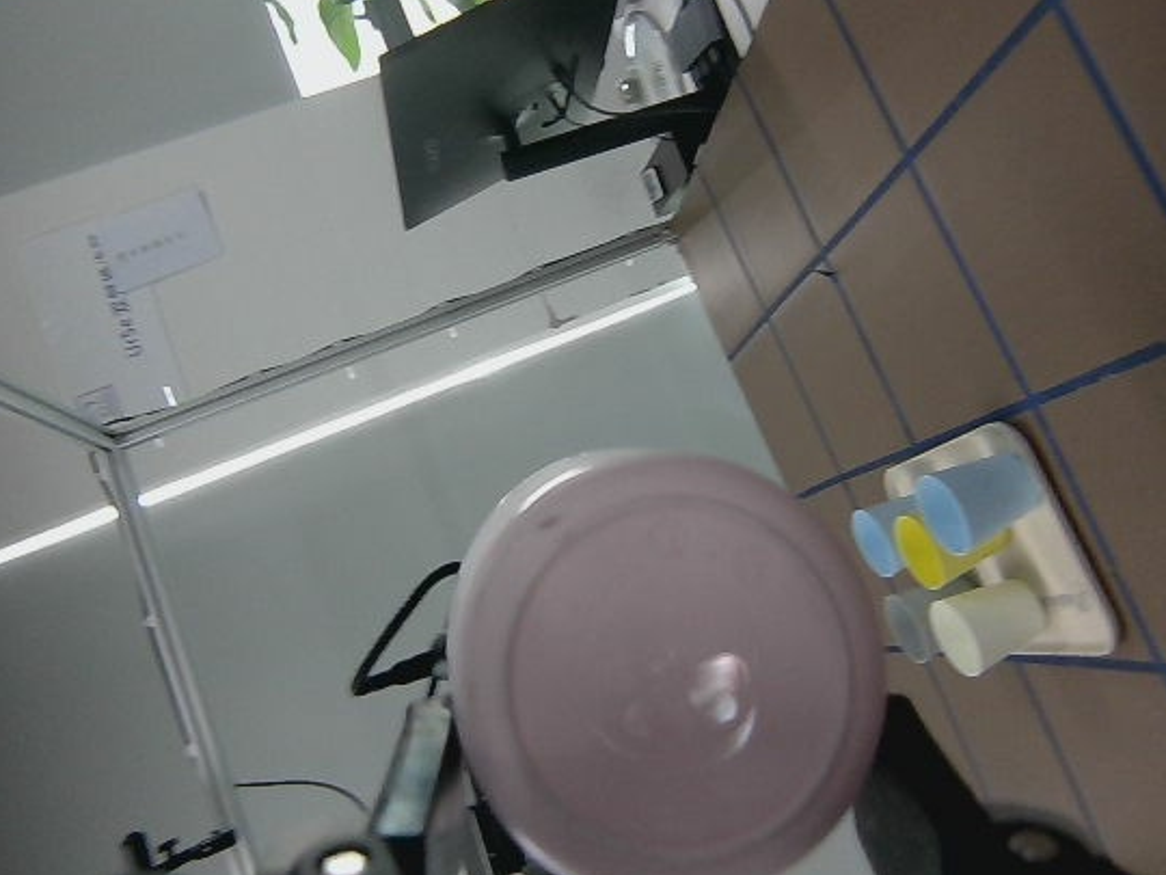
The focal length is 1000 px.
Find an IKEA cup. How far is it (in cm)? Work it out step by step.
Pixel: (974, 500)
Endpoints: (926, 524), (1028, 468)
Apparent size = sqrt((1028 - 926)**2 + (524 - 468)**2) = 116 px
Actual size ~ 10.2 cm
Distance from the camera = focal length * actual size / apparent size = 1000 * 10.2 / 116 = 87.9 cm
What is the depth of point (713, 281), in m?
1.499
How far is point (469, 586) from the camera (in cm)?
14.3
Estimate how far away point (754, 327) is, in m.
1.413
